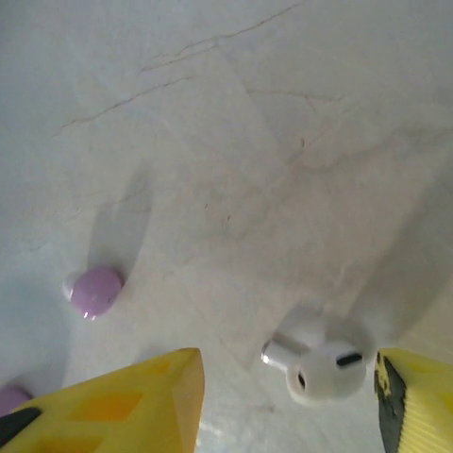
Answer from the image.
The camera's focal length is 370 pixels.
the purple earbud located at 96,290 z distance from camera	135 millimetres
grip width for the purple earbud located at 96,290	20 millimetres
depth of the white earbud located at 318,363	97 millimetres
